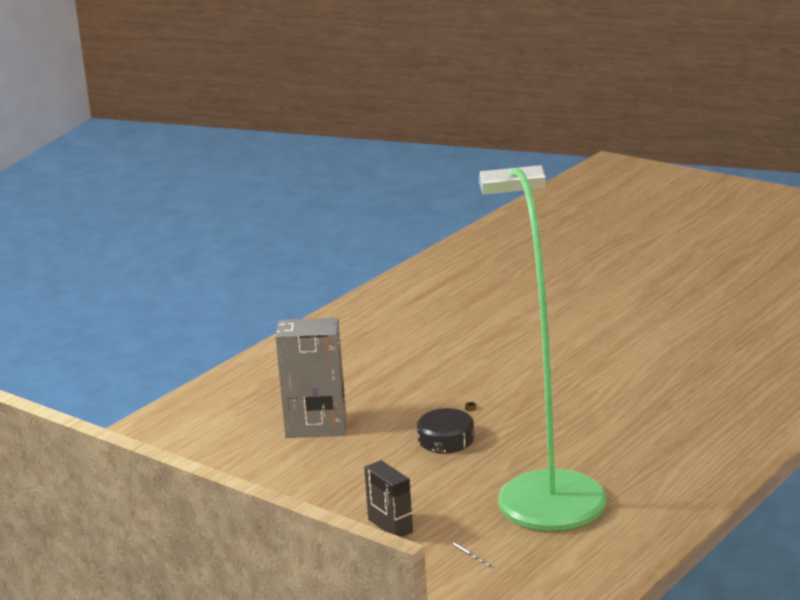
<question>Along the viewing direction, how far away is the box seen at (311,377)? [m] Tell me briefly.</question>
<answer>Looks like 2.58 metres.</answer>
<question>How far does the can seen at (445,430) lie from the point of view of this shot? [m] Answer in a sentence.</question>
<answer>I'd estimate 2.54 metres.</answer>
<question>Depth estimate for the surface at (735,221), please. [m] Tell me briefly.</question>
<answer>3.30 metres, roughly.</answer>
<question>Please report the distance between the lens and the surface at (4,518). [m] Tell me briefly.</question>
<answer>Looks like 2.17 metres.</answer>
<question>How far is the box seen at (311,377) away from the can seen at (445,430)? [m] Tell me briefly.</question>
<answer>Around 0.22 metres, point to point.</answer>
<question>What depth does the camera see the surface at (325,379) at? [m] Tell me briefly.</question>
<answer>2.58 metres.</answer>
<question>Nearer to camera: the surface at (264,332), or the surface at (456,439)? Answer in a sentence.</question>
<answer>It looks like the surface at (456,439) is nearer.</answer>
